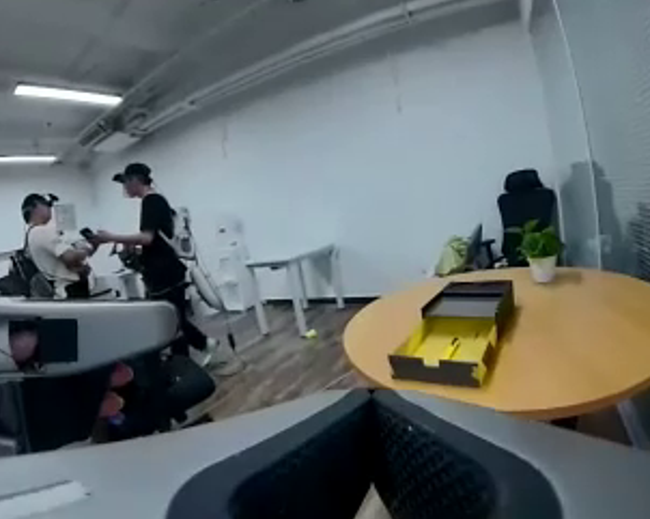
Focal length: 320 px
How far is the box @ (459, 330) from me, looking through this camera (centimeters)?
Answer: 79 centimeters
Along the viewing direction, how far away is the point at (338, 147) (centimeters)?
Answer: 339 centimeters
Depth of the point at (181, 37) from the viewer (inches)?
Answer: 141 inches
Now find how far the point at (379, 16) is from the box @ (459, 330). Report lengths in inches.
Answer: 108 inches
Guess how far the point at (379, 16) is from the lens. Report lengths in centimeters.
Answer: 231 centimeters
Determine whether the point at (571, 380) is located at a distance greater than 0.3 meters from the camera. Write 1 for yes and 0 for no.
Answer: 1
